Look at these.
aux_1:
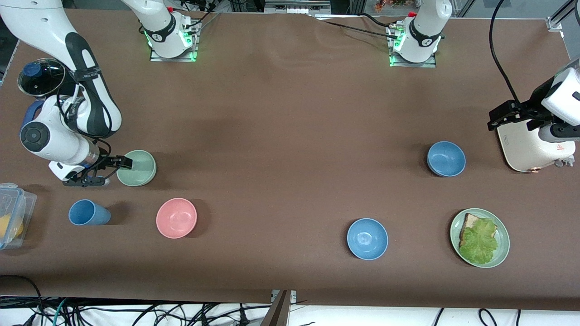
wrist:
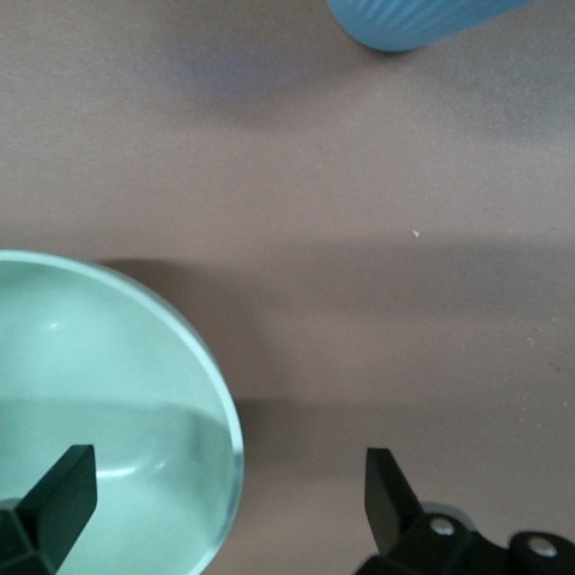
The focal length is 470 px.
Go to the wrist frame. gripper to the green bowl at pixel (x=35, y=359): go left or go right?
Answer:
I'm going with left.
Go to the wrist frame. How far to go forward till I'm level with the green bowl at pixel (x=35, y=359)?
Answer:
Approx. 2.3 cm.
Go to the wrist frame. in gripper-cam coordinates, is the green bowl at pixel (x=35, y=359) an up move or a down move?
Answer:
Move the hand up.
